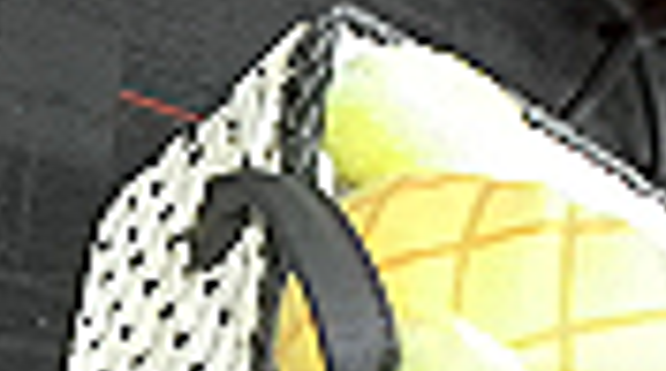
Which of pixel [609, 132] and pixel [18, 56] is the camera farther from?
Answer: Pixel [609, 132].
Find the depth of pixel [49, 41].
Answer: 82.6 cm.
Let me check the distance from pixel [18, 56] to pixel [631, 102].
Answer: 153.0 cm.
depth check: pixel [94, 18] beyond pixel [49, 336]? True or false?
Answer: True.
Find the distance between pixel [140, 56] and the camera.
Answer: 91.2 cm.
Camera-to-pixel [631, 102] range?
Answer: 184.4 cm.
How far apart, point to point, are pixel [49, 41] and pixel [609, 132]?
Answer: 135.7 cm.
